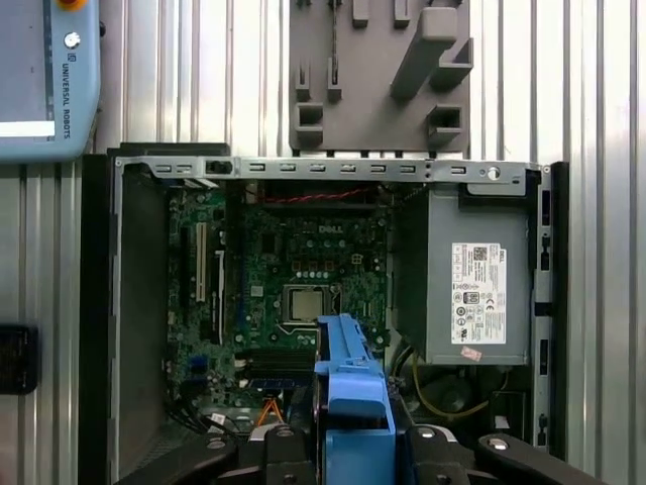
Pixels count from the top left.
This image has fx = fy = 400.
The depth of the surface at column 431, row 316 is 31 centimetres.
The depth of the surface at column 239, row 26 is 46 centimetres.
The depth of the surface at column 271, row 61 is 46 centimetres.
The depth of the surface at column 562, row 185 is 29 centimetres.
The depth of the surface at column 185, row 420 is 39 centimetres.
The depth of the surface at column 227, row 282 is 38 centimetres.
